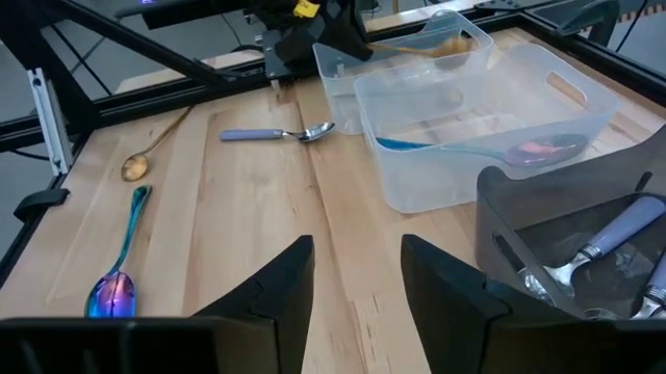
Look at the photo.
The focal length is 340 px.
Q: If I draw an arrow from the lilac-handled spoon near x=652, y=305 to the gripper, does it point left or right?
A: left
Q: After img = np.fliplr(img), which side of the silver spoon near x=313, y=133 is the lilac-handled spoon near x=652, y=305 on, right or left?
A: left
Q: If someone wrongly assumed the lilac-handled spoon near x=652, y=305 and the silver spoon near x=313, y=133 were equally far from the camera, would they underestimate or overestimate how big the silver spoon near x=313, y=133 is compared with the lilac-handled spoon near x=652, y=305?
A: underestimate
Q: Starting a slow downward pan at the top of the picture, which would a viewer see before the other: the silver spoon near x=313, y=133 or the lilac-handled spoon near x=652, y=305?
A: the silver spoon
